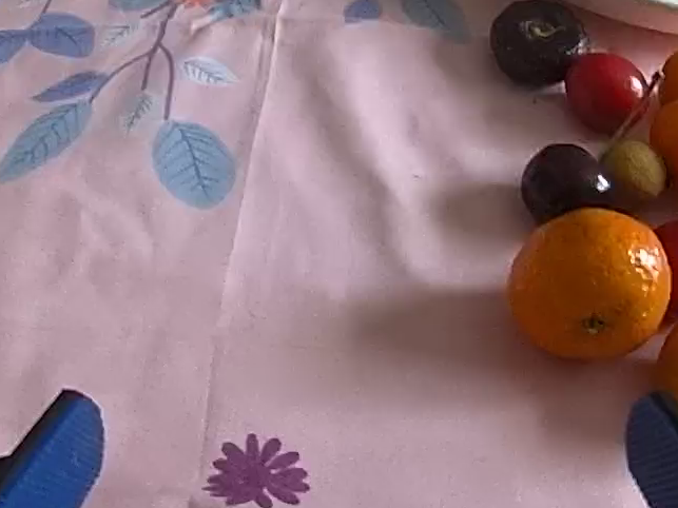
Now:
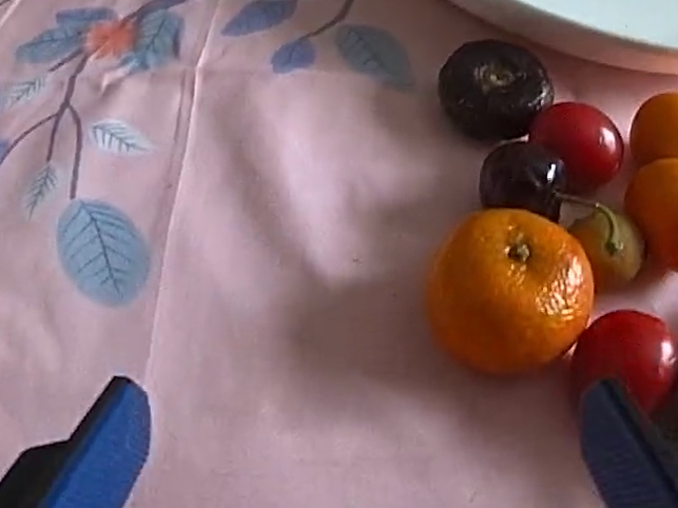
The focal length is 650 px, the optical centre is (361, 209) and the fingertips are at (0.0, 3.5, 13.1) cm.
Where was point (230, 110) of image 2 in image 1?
[307, 51]
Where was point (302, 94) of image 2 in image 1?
[370, 41]
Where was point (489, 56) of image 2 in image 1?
[535, 13]
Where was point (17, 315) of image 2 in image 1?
[114, 214]
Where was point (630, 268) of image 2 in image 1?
[653, 188]
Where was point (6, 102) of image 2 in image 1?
[102, 42]
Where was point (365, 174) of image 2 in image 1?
[425, 107]
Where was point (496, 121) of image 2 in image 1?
[537, 65]
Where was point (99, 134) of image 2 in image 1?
[190, 68]
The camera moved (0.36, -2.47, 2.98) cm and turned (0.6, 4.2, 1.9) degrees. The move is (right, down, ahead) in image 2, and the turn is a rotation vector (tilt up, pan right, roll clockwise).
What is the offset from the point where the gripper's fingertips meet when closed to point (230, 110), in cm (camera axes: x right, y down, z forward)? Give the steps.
In image 1: (307, 51)
Lens distortion: small
With the camera's turn undone = (307, 51) rotated by (-0.6, -4.2, -1.9) degrees = (254, 59)
Shift in y = 59 − 110 = -51 px
Pixels from centre = 59 − 209 = -150 px
Depth = (focal length × move down − pixels from centre × move ahead) / shift = (650 × (-2.47) − (-150) × 2.98) / (-51) = (-1605.5 − (-447)) / (-51) = -1158.5 / (-51) = 22.7 cm
Right of the camera = (x − centre x) × depth / focal length = (230 − 361) × 22.7 / 650 = -4.6 cm
Down from the camera = (y − centre y) × depth / focal length = (110 − 209) × 22.7 / 650 = -3.5 cm
Offset = (right, down, depth) − fingertips = (-4.6, -3.5, 22.7) − (0.0, 3.5, 13.1) = (-4.6, -7.0, 9.6) cm
Between the fingers? no
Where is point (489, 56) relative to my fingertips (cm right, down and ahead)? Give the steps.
In image 1: (535, 13)
Lens distortion: too large to triangulate
Estimated depth ≈ 22.5 cm
Right of the camera ≈ 4.6 cm
Down from the camera ≈ -5.5 cm
Offset = (right, down, depth) − fingertips = (4.6, -5.5, 22.5) − (0.0, 3.5, 13.1) = (4.6, -9.0, 9.4) cm
Between the fingers? no
